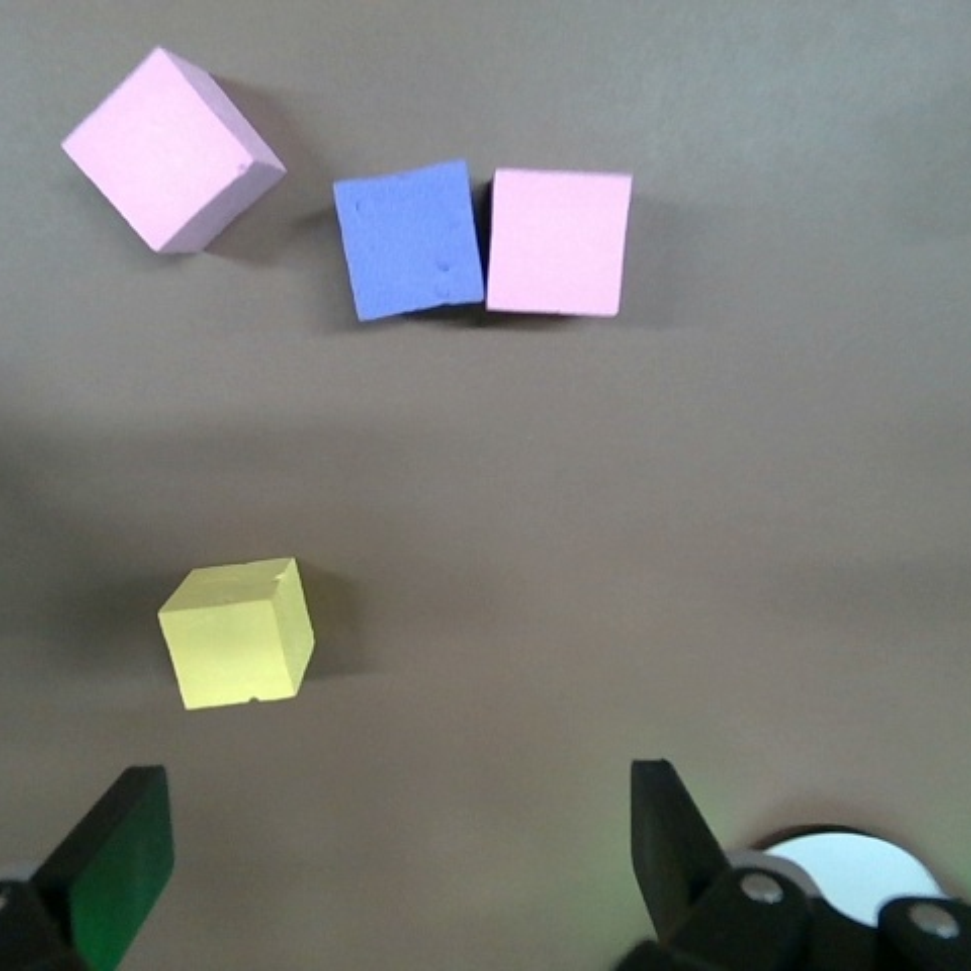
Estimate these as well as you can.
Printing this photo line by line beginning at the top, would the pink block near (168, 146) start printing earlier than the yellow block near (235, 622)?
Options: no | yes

yes

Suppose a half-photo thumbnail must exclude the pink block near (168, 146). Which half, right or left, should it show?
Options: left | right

right

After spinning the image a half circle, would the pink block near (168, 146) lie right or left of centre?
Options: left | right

right

